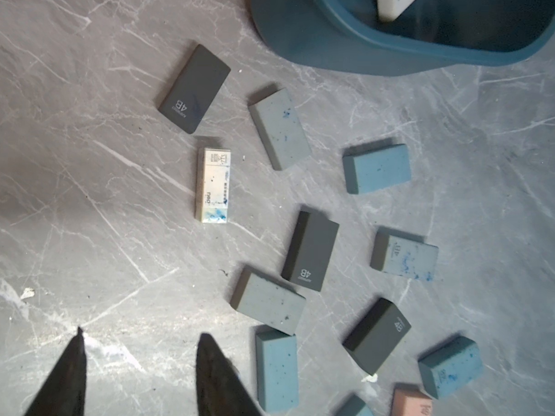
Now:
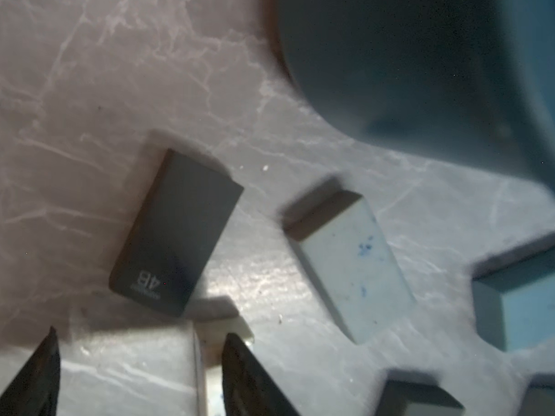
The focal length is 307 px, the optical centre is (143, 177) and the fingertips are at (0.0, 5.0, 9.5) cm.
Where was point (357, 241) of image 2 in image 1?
[282, 109]
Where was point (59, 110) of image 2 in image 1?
[145, 19]
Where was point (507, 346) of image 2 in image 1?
[359, 189]
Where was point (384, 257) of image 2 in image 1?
[295, 121]
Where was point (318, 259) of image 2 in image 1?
[263, 114]
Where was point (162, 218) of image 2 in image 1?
[190, 76]
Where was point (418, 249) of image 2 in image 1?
[315, 133]
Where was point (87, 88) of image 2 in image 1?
[160, 12]
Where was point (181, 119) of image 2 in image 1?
[202, 37]
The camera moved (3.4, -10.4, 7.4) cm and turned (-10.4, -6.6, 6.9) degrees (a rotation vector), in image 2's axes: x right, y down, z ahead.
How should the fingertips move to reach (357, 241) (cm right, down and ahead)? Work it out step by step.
Match in image 1: (282, 109)
Lens distortion: small
Corrected for the turn = (282, 109) rotated by (10.4, 6.6, -6.9) degrees = (324, 20)
Parallax in y = 20 − 241 = -221 px
Pixels from centre = 20 − 177 = -157 px
Depth = (focal length × move down − pixels from centre × move ahead) / parallax = (307 × (-10.4) − (-157) × 7.4) / (-221) = (-3192.8 − (-1161.8)) / (-221) = -2031 / (-221) = 9.2 cm
Right of the camera = (x − centre x) × depth / focal length = (357 − 143) × 9.2 / 307 = 6.4 cm
Down from the camera = (y − centre y) × depth / focal length = (241 − 177) × 9.2 / 307 = 1.9 cm
Offset = (right, down, depth) − fingertips = (6.4, 1.9, 9.2) − (0.0, 5.0, 9.5) = (6.4, -3.1, -0.3) cm
Between the fingers? no
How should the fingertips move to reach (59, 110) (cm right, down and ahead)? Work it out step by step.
Match in image 1: (145, 19)
Lens distortion: small, but non-square pixels can throw off triangulation
Depth ≈ 9.2 cm
Right of the camera = (x − centre x) × depth / focal length = (59 − 143) × 9.2 / 307 = -2.5 cm
Down from the camera = (y − centre y) × depth / focal length = (110 − 177) × 9.2 / 307 = -2.0 cm
Offset = (right, down, depth) − fingertips = (-2.5, -2.0, 9.2) − (0.0, 5.0, 9.5) = (-2.5, -7.0, -0.3) cm
Between the fingers? no
